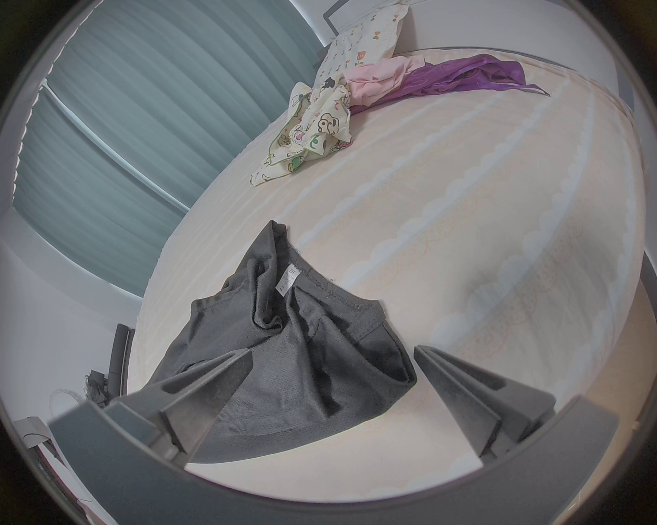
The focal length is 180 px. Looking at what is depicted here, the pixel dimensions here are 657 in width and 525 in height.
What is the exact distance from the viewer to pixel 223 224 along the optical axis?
38.2cm

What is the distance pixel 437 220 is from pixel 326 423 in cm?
16.7

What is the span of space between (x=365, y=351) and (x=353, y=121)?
15.42 inches

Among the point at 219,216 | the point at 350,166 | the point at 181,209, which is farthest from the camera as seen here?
the point at 181,209

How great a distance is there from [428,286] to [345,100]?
1.010 feet

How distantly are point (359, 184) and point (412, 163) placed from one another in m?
0.065

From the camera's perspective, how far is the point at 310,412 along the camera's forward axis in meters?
0.097

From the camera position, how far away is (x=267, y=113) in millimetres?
1101

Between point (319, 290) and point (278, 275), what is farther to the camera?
point (278, 275)

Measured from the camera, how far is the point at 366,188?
0.185 m

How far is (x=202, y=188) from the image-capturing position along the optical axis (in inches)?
50.26

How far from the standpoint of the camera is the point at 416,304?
0.354 ft

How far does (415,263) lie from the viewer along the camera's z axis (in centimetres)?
12.1

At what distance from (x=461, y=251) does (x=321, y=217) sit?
144mm

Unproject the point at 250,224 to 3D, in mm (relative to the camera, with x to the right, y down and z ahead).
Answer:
(-137, -67, 293)

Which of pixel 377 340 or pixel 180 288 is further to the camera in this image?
pixel 180 288

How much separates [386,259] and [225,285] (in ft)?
0.688

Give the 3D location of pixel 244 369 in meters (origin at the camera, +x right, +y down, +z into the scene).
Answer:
(-0.044, 0.056, 0.080)

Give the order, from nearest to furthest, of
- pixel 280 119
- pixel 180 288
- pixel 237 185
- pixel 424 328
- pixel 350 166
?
pixel 424 328
pixel 350 166
pixel 180 288
pixel 237 185
pixel 280 119

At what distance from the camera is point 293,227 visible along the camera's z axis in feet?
0.720

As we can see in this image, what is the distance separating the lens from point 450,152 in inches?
5.78

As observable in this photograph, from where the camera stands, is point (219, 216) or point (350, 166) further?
point (219, 216)

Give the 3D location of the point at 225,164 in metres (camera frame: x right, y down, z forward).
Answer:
(-0.858, -0.824, 1.238)
